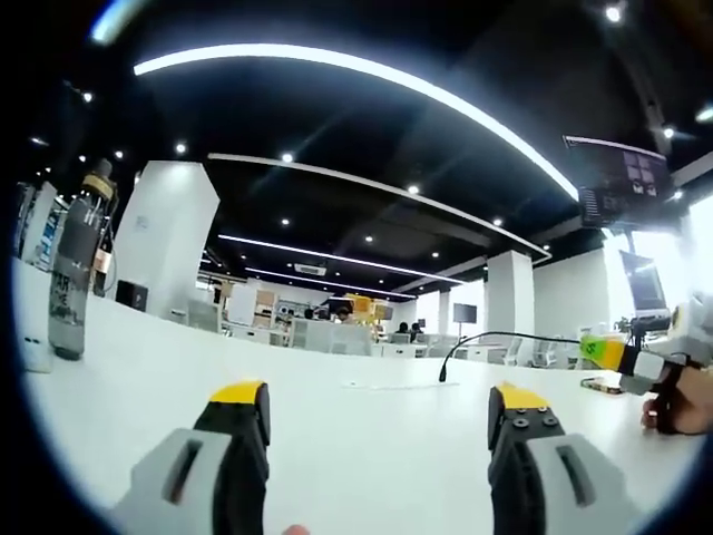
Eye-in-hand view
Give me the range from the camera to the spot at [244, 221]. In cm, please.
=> 442.8 cm
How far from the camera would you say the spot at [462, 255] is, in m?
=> 5.106 m
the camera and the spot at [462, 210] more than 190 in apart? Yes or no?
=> no
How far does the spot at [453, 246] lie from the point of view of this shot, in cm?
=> 477.9 cm
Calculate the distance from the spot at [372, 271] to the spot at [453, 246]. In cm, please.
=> 209.1 cm
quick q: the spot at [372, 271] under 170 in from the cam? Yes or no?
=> no
